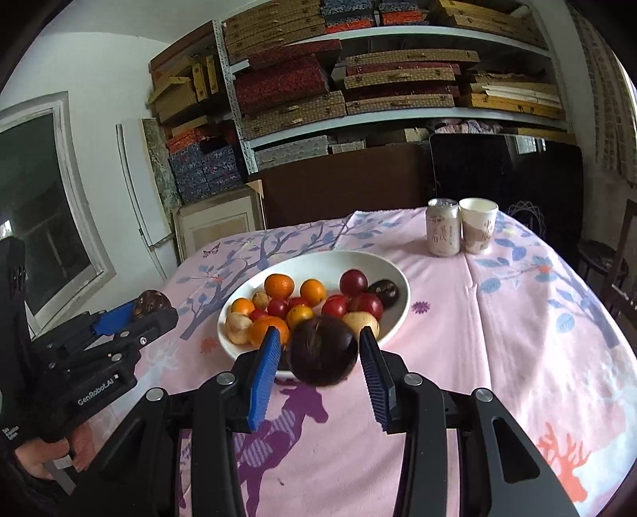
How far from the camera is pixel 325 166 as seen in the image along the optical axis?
3.661 feet

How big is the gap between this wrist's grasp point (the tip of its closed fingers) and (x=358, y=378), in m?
0.132

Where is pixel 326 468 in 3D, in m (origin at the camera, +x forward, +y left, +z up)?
(0.155, -0.005, -0.163)

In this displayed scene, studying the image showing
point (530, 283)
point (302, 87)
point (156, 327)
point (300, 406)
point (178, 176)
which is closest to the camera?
point (156, 327)

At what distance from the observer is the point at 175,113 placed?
1102 millimetres

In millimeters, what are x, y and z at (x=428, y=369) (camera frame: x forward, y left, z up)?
(219, -111, -100)

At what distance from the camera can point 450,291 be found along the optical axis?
311 mm

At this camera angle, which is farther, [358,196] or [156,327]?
[358,196]

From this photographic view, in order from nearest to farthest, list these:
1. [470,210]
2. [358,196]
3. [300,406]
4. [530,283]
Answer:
[300,406] < [530,283] < [470,210] < [358,196]

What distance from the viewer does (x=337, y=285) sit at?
378 millimetres

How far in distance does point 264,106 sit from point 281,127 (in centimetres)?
14.2

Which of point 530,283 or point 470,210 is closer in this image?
point 530,283

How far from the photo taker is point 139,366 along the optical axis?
0.289m

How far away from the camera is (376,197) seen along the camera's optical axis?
1119 mm

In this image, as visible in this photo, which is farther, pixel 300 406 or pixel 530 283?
pixel 530 283

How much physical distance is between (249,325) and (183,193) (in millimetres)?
1532

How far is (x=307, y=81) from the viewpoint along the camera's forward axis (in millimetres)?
849

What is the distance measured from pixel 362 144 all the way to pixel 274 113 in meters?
0.465

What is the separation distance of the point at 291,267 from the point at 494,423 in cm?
38.8

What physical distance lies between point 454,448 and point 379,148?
3.774ft

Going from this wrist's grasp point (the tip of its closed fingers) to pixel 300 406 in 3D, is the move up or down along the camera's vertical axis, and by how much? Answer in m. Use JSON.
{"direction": "down", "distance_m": 0.097}

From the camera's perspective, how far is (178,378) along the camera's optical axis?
0.269 m

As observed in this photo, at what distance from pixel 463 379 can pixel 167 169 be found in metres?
1.787

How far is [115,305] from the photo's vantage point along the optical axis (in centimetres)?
97.2

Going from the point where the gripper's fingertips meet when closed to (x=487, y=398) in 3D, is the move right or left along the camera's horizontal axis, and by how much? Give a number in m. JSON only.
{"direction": "right", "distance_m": 0.054}

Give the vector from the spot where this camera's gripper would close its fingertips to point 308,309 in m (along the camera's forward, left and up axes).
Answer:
(0.156, 0.015, -0.008)

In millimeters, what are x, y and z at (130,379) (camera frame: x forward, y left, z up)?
(91, 100, -57)
